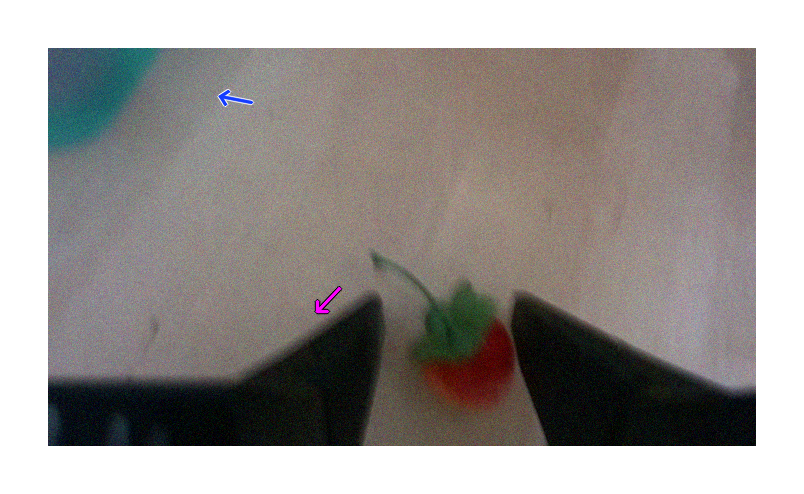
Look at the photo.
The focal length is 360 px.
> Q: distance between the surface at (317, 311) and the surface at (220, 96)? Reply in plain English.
Measured in 3D, the distance from the surface at (317, 311) to the surface at (220, 96) is 8.6 cm.
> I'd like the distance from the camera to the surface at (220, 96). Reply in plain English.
The estimated depth of the surface at (220, 96) from the camera is 12.7 cm.
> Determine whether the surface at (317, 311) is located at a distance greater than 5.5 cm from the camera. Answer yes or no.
yes
